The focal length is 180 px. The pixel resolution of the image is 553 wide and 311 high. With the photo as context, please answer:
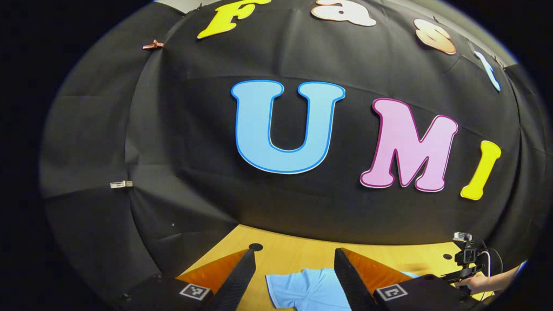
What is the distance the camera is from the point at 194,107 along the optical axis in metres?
0.555

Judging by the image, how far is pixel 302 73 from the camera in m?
0.432

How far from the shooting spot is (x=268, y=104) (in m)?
0.473

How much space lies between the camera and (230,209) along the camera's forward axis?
0.640 m

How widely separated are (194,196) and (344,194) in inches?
23.11

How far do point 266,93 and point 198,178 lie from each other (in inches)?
17.24

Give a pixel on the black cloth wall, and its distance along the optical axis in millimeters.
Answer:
(296,207), 557 millimeters

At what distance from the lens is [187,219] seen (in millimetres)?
623

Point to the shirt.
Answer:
(323, 310)

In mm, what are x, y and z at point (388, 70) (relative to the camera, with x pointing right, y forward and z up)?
(312, 368, 300)

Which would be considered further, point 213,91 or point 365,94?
point 213,91

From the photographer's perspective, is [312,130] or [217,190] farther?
[217,190]

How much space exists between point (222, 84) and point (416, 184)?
2.385 feet

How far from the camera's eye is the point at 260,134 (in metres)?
0.502

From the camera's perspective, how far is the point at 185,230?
61.0 centimetres

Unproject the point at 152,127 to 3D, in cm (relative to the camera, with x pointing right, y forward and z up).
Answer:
(-53.6, 59.8, 15.4)

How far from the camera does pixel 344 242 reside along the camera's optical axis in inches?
22.07

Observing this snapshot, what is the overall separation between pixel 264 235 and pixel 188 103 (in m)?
0.652
